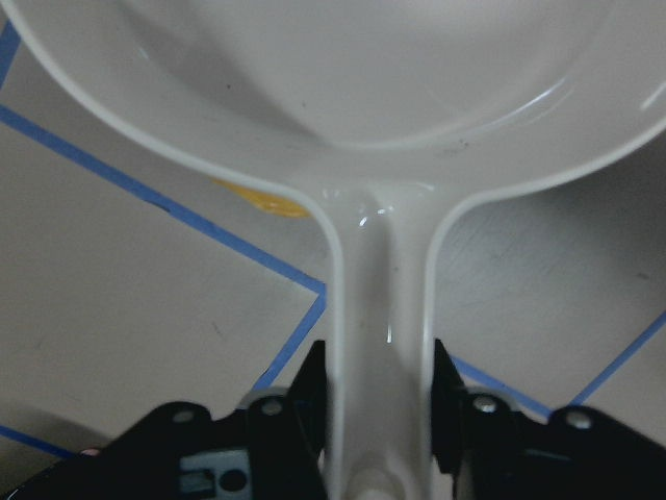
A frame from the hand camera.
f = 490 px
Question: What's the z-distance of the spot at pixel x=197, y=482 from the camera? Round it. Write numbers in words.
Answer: nine centimetres

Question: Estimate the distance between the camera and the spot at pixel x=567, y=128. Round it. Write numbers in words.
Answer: sixteen centimetres

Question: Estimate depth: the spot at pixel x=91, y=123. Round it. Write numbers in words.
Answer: twenty-nine centimetres

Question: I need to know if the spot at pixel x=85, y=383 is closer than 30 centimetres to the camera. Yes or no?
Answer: no

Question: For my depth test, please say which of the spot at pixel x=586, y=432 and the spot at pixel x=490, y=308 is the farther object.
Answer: the spot at pixel x=490, y=308

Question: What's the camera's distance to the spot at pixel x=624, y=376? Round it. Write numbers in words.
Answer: forty-one centimetres

